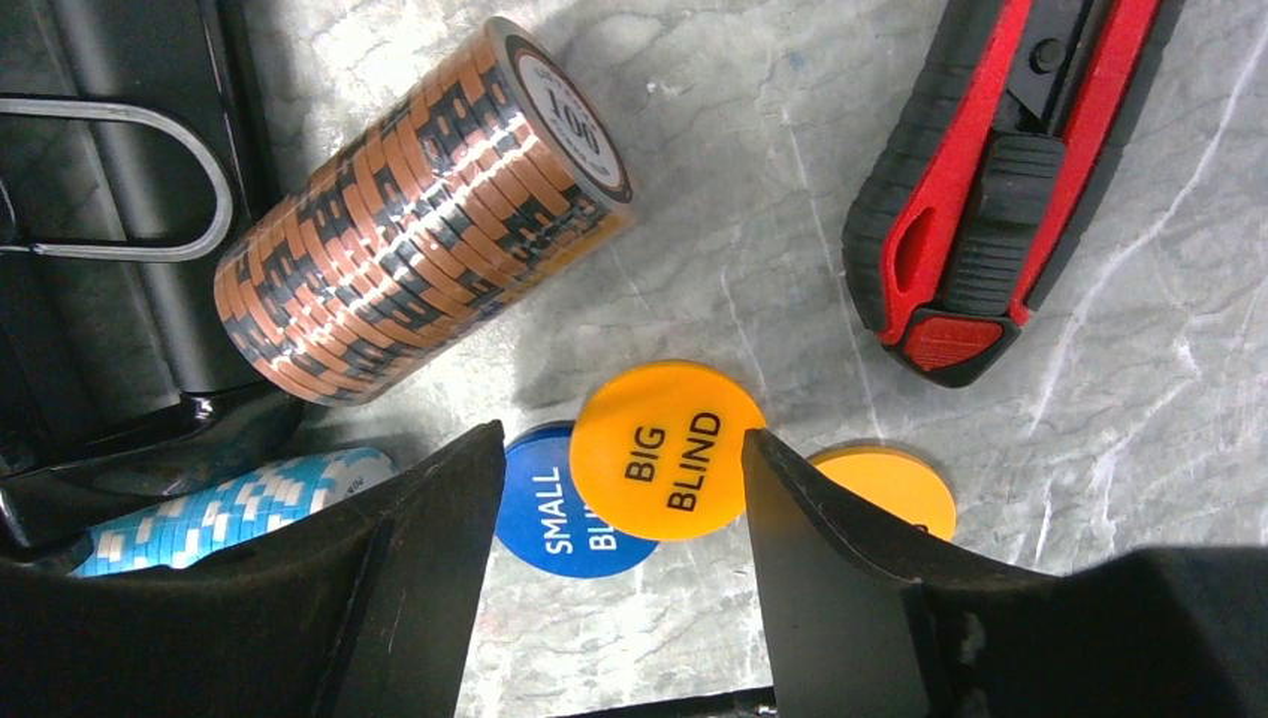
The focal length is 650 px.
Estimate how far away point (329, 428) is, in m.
0.169
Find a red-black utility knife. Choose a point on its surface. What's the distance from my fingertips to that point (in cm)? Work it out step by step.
Where the fingertips would meet: at (620, 437), depth ≈ 14.9 cm
Red-black utility knife: at (984, 187), depth ≈ 11.1 cm
Forward = object depth − fingertip depth = 11.1 − 14.9 = -3.8 cm
Right of the fingertips ≈ 6.4 cm
Down from the fingertips ≈ -4.8 cm
Straight-line distance = √(forward² + right² + down²) = √((-3.8)² + 6.4² + (-4.8)²) = 8.9 cm
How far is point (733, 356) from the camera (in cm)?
15.1
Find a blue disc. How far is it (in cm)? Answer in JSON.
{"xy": [565, 542], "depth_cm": 17.6}
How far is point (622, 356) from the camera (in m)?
0.153
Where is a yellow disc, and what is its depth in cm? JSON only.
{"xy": [667, 419], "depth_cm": 15.4}
